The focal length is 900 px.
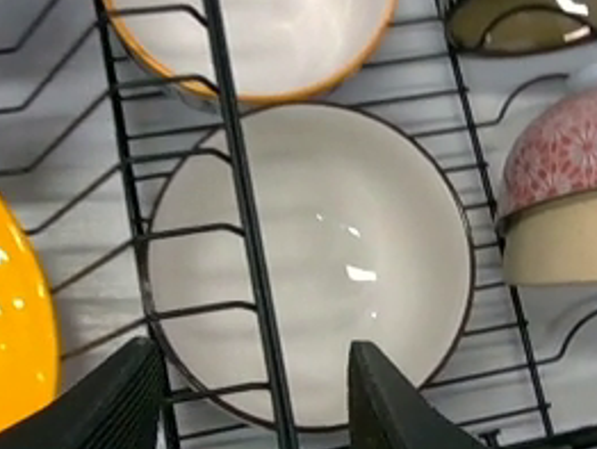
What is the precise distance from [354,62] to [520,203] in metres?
0.080

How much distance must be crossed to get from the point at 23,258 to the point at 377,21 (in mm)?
159

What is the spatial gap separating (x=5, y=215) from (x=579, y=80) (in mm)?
215

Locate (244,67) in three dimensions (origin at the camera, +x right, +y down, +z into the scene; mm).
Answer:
(-22, -64, 366)

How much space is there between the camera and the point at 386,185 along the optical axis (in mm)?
329

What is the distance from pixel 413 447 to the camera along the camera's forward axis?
0.096m

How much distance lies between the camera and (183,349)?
0.296m

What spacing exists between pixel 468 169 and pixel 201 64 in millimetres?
126

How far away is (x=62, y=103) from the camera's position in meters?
0.394

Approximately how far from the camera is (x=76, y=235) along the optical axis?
379 mm

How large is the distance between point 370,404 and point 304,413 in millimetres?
201

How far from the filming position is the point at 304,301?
0.344m

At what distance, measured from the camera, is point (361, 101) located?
41.3cm

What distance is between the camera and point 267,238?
348 mm

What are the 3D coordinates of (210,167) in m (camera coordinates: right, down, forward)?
(-0.030, -0.019, 0.304)

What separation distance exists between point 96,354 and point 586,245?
7.77 inches

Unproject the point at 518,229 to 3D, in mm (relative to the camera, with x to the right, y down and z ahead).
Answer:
(82, 2, 336)

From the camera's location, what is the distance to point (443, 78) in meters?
0.418
